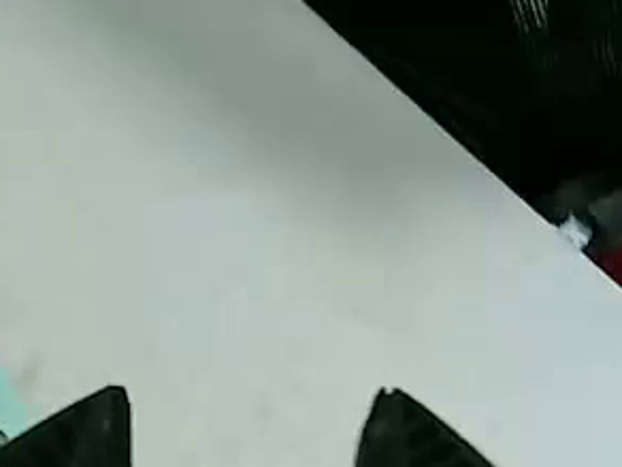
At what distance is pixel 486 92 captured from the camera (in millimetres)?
557

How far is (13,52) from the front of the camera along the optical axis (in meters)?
0.400

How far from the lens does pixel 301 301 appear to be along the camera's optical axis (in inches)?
16.51

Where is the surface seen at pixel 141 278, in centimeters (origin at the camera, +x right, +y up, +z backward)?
(-6.9, -1.8, -38.5)

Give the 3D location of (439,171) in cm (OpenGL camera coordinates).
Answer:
(6.4, 3.1, -49.5)

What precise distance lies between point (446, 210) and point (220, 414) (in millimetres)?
170

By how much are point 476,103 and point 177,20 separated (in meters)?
0.194

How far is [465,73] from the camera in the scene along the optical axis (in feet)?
1.818

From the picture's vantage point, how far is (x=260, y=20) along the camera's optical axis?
47.9cm

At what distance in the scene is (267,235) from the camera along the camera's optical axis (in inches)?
16.74

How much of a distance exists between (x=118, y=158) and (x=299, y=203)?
8.7 centimetres

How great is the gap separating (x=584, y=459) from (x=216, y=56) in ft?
0.830

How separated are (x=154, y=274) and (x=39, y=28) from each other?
0.121m

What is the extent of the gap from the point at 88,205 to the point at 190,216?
0.150 feet

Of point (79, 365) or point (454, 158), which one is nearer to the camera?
point (79, 365)

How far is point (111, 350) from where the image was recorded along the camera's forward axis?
0.365m

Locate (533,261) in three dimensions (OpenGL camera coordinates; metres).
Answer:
(0.111, -0.014, -0.499)

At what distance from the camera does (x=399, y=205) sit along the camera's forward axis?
0.472 meters

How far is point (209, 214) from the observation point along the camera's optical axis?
415 millimetres

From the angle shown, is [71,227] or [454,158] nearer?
[71,227]
